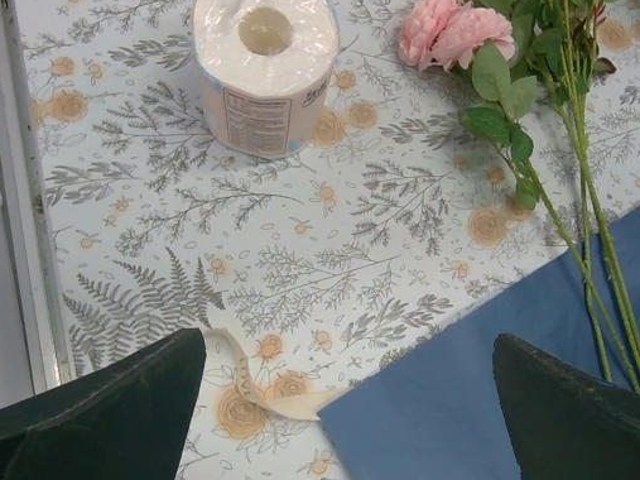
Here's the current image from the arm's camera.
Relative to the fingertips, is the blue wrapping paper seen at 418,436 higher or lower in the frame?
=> Lower
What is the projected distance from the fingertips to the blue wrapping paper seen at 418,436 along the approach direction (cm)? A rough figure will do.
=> ~9 centimeters
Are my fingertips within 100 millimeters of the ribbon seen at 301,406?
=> No
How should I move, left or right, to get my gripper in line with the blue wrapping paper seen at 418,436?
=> Right
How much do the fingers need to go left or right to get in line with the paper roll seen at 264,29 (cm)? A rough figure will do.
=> 6 centimeters to the left
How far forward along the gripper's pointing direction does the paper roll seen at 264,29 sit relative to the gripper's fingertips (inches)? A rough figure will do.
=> ~11 inches
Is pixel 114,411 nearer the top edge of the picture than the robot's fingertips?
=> No
